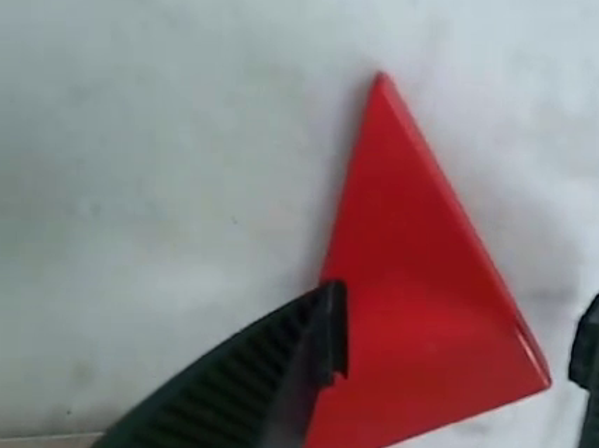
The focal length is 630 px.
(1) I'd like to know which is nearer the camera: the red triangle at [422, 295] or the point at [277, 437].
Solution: the point at [277, 437]
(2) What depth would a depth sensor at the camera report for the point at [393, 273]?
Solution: 4.8 inches
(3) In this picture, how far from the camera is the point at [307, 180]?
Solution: 4.8 inches
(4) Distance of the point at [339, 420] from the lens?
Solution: 5.4 inches
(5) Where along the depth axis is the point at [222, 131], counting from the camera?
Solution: 4.7 inches
